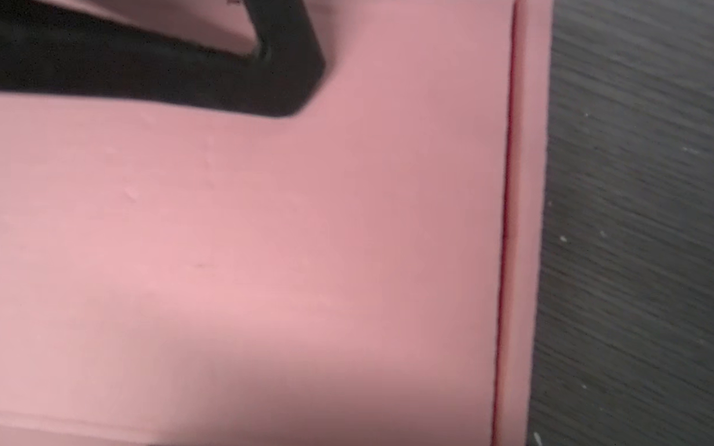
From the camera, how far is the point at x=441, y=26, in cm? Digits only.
8.7
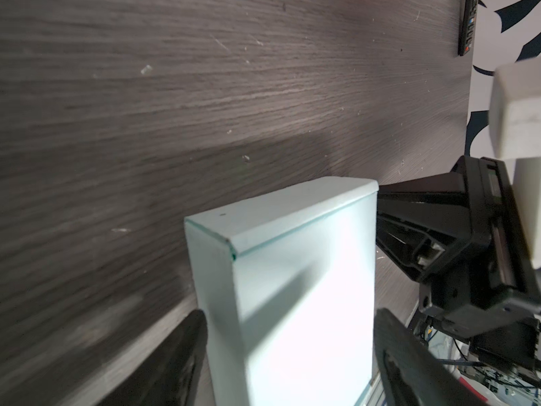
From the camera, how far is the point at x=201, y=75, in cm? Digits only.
9.9
